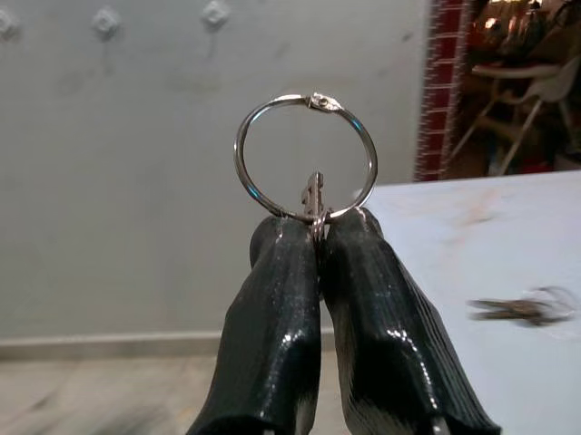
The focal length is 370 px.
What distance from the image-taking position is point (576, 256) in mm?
346

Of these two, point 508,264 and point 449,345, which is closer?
point 449,345

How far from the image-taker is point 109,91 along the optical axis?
2.852ft

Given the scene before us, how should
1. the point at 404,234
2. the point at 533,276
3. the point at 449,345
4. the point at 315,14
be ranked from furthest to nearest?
the point at 315,14, the point at 404,234, the point at 533,276, the point at 449,345

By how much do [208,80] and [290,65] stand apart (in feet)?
0.633

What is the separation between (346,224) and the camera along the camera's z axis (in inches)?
3.49

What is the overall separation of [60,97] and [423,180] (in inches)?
35.27

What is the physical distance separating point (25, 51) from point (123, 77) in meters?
0.222

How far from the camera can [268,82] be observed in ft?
2.827

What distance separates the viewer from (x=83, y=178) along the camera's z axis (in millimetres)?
946

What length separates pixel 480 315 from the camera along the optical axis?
11.10 inches

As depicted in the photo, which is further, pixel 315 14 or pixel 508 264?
pixel 315 14

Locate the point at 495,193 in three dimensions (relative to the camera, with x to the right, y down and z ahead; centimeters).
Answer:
(26.8, -2.5, 47.6)

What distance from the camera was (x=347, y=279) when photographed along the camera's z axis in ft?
0.232

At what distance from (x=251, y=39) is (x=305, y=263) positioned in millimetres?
864

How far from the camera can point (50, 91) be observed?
87.0 cm

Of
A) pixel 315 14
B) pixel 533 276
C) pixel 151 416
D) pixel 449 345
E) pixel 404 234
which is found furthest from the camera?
pixel 151 416

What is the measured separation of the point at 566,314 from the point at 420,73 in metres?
0.687

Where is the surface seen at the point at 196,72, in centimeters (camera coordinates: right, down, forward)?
(-21.3, -32.7, 85.3)

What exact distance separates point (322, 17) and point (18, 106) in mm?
746

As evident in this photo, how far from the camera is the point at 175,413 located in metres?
0.999

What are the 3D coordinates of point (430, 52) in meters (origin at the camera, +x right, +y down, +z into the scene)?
(0.312, -0.353, 0.804)

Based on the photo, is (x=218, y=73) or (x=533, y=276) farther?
(x=218, y=73)
